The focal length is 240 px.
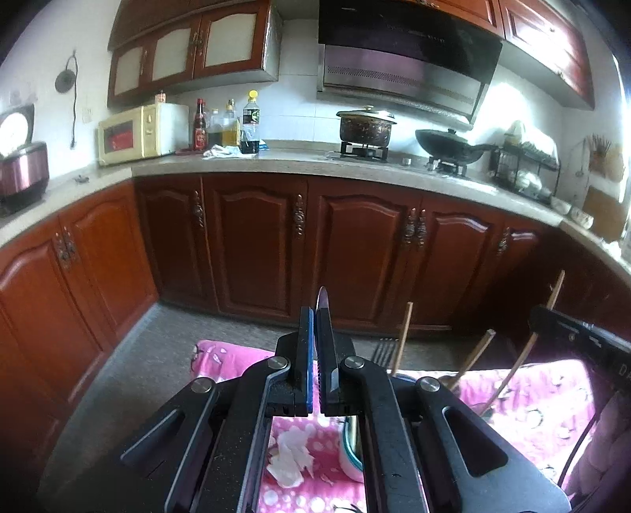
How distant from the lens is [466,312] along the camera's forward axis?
96.8cm

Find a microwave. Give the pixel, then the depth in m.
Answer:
(138, 132), 0.874 m

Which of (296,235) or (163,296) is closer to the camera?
(296,235)

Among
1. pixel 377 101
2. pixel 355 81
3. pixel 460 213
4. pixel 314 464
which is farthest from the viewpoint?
pixel 377 101

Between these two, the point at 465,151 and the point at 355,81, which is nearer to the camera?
the point at 465,151

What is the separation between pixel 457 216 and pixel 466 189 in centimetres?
11.2

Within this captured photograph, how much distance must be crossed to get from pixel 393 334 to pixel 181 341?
3.381 feet

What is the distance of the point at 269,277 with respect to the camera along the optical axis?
0.994 metres

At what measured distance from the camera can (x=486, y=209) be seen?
29.19 inches

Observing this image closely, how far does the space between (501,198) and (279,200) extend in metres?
0.840

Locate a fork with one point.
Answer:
(385,351)

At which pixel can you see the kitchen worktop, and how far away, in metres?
(300,160), 0.747 metres

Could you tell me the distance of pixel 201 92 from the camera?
3.617ft

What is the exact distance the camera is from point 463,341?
3.614ft

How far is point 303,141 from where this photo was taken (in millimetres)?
1218

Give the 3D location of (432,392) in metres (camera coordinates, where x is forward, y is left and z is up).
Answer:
(0.062, -0.038, -0.042)

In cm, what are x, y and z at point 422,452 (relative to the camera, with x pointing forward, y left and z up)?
(4.8, -3.2, -5.6)

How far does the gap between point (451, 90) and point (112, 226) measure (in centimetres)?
173.0

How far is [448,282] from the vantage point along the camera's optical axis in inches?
35.72

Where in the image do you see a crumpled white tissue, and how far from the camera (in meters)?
[290, 458], 0.239 meters

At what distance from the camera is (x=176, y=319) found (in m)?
1.124
